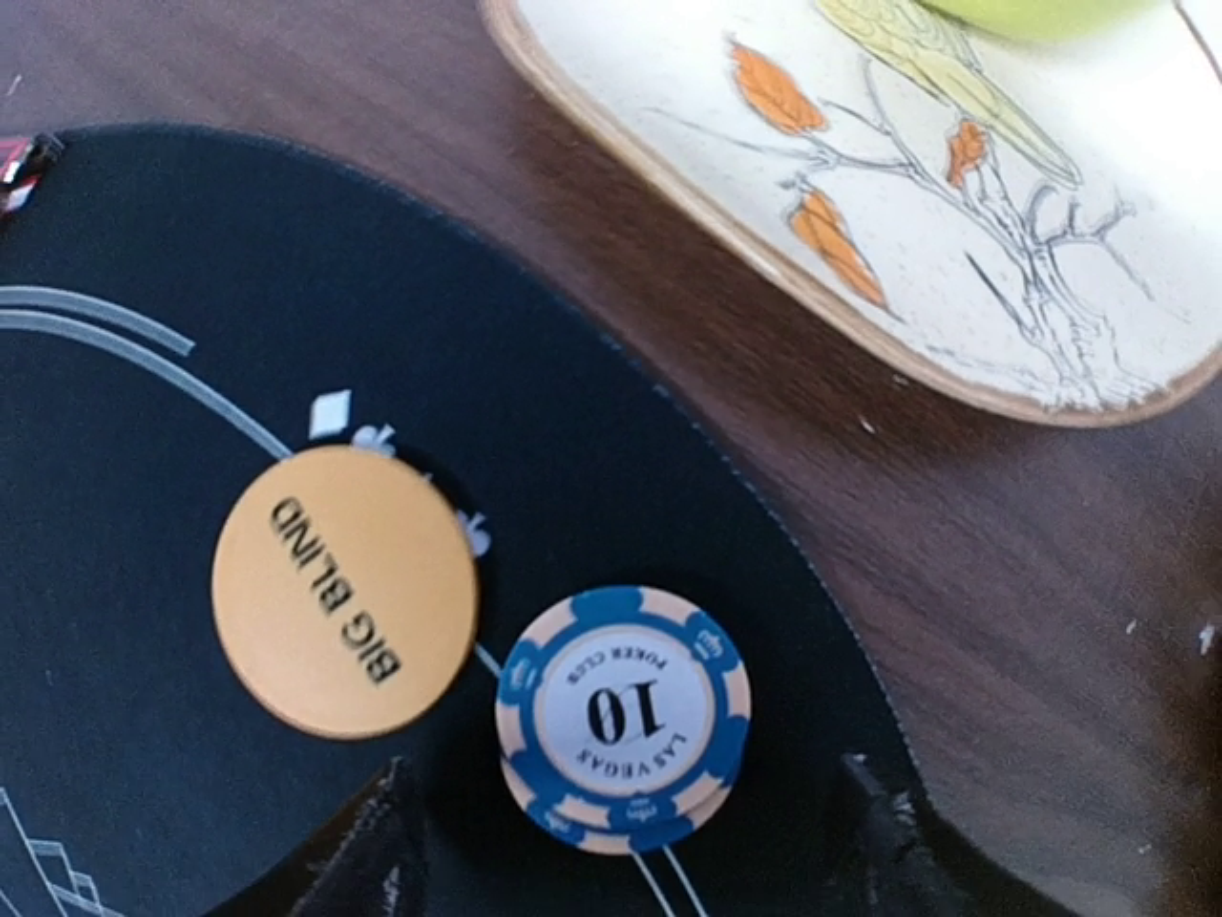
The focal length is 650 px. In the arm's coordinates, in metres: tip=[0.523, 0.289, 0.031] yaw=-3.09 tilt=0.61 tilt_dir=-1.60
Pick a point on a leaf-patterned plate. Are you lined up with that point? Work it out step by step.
Leaf-patterned plate: pixel (953, 247)
Going straight down, the gripper lands at: (630, 798)
Gap right in the image ≈ 0.064 m
Gap up in the image ≈ 0.093 m
Image right, in the arm's axes = (cos(yaw), sin(yaw)) = (cos(-3.09), sin(-3.09)) = (-0.999, -0.052)
Image up, in the arm's axes = (-sin(yaw), cos(yaw)) = (0.052, -0.999)
Move = gap right * image right + gap up * image up = 0.064 * (-0.999, -0.052) + 0.093 * (0.052, -0.999) = (-0.059, -0.096) m
Target = tip + move = (0.523, 0.289) + (-0.059, -0.096) = (0.464, 0.193) m
Length of the move = sqrt((-0.059)^2 + (-0.096)^2) = 0.113 m
Lined up (within 0.02 m)? 0.113 >= 0.02, so no
